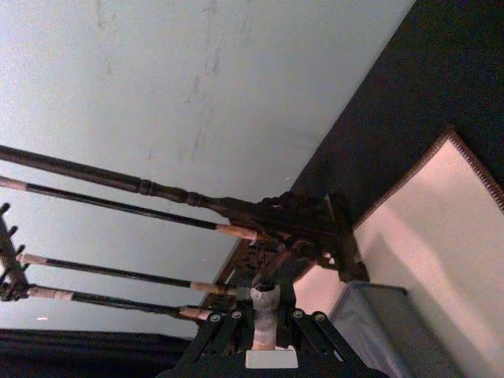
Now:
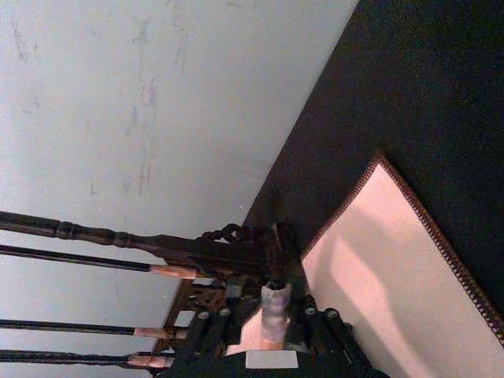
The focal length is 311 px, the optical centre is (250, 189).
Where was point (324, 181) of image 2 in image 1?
[382, 155]
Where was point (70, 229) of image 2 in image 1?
[150, 186]
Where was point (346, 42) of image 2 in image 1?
[416, 14]
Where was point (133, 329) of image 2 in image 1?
[189, 282]
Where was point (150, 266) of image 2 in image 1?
[216, 225]
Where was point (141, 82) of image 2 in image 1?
[206, 51]
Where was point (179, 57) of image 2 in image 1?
[245, 27]
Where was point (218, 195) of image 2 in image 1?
[266, 165]
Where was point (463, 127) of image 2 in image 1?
out of view
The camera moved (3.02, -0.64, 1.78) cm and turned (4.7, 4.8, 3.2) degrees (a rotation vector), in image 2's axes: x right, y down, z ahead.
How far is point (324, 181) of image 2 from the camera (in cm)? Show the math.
In image 1: (382, 155)
Lens distortion: small
With the camera's turn undone = (382, 155) rotated by (-4.7, -4.8, -3.2) degrees = (350, 175)
Disparity in x = 350 - 324 = 26 px
Pixels from centre = 350 - 250 = 100 px
Depth = (focal length × move right - pixels from centre × move ahead) / disparity = (311 × 3.02 - 100 × 1.78) / 26 = (939.22 - 178) / 26 = 761.22 / 26 = 29.3 cm
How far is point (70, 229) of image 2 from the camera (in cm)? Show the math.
In image 1: (150, 186)
Lens distortion: small
With the camera's turn undone = (150, 186) rotated by (-4.7, -4.8, -3.2) degrees = (121, 218)
Disparity in x = 121 - 70 = 51 px
Pixels from centre = 121 - 250 = -129 px
Depth = (focal length × move right - pixels from centre × move ahead) / disparity = (311 × 3.02 - (-129) × 1.78) / 51 = (939.22 - (-229.62)) / 51 = 1168.84 / 51 = 22.9 cm
